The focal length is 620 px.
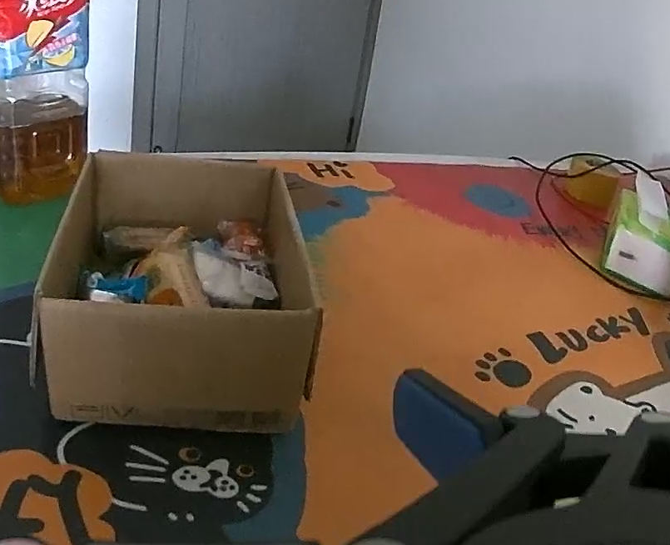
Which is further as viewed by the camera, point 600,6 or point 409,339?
point 600,6

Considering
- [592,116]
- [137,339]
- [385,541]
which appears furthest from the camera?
[592,116]

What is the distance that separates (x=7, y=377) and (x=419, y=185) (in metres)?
0.552

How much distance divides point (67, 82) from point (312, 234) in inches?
11.16

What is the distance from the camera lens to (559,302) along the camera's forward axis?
0.599 metres

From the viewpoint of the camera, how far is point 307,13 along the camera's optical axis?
6.826ft

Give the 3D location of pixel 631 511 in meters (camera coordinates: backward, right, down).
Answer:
(-0.070, 0.040, 0.031)

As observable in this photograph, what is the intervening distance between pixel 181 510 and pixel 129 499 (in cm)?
3.1

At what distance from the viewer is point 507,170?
0.887 meters

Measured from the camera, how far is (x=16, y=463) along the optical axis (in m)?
0.317

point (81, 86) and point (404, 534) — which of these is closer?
point (404, 534)

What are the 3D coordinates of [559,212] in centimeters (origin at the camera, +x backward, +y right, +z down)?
(-79.5, 30.6, -7.5)

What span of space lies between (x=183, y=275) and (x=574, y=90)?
4.113 ft

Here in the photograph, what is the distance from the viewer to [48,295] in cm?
31.9

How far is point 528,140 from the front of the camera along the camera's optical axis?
60.14 inches

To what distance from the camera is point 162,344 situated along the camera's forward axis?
32.0cm

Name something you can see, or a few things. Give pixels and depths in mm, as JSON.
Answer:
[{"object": "colourful cartoon table mat", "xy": [414, 305], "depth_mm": 549}, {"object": "open cardboard box", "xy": [177, 354], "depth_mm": 326}]

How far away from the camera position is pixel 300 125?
2324 mm
